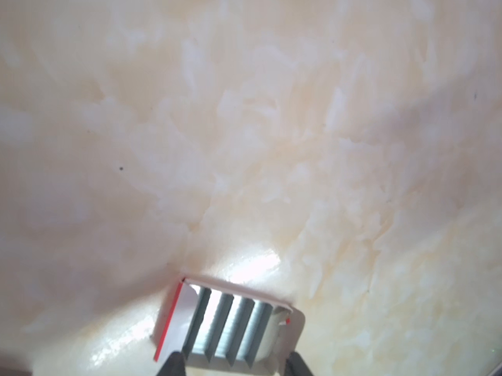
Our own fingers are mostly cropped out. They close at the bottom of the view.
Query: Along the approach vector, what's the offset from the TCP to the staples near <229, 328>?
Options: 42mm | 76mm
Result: 42mm
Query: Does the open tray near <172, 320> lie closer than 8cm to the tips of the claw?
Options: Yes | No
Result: Yes
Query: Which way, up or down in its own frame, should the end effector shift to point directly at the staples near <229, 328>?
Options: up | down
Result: down
